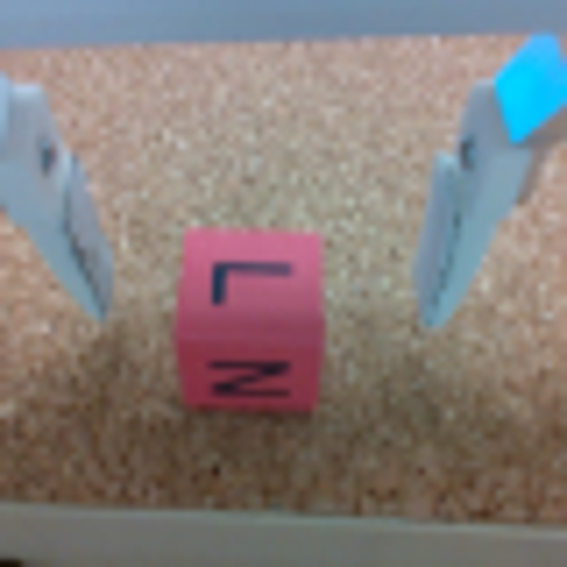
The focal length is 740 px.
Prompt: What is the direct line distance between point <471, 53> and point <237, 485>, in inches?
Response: 8.0 in

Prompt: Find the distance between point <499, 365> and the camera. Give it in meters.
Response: 0.211 m

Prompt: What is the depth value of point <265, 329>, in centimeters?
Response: 17.3 cm

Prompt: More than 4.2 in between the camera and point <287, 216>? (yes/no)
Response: yes

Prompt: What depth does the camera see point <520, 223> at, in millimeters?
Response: 246 mm

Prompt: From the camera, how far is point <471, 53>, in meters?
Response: 0.301 m

